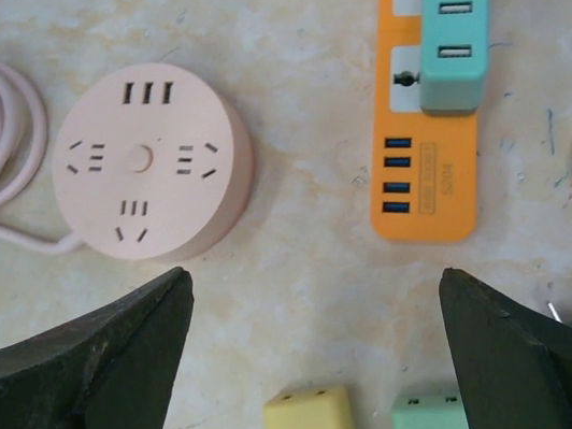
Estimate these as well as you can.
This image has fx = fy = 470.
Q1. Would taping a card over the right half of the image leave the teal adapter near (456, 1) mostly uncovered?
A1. No

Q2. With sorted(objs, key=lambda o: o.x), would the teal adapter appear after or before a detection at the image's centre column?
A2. After

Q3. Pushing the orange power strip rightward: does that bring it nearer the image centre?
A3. No

